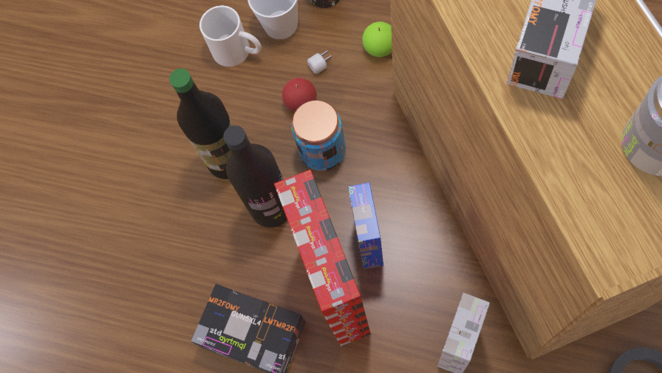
the jar seen at (318, 135) vs the point at (571, 163) farther: The jar seen at (318, 135)
the point at (360, 47) vs the box seen at (366, 225) farther: The point at (360, 47)
the point at (507, 219) vs the point at (441, 337) farther: The point at (441, 337)
the point at (588, 242) vs the point at (446, 239) farther: The point at (446, 239)
3D dist the jar seen at (318, 135) to the point at (360, 47): 11 inches
measured depth of the point at (236, 46): 53 inches
Distance (the box seen at (366, 225), the point at (236, 46)): 18 inches
